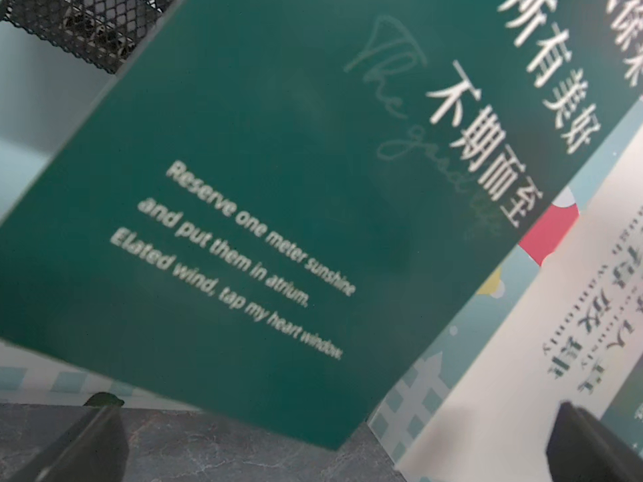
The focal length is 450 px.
Query: aligned with the green postcard located at (x=309, y=103) within 0.03 meters?
Result: nope
Query: distance camera the green postcard located at (x=309, y=103)
Result: about 0.083 meters
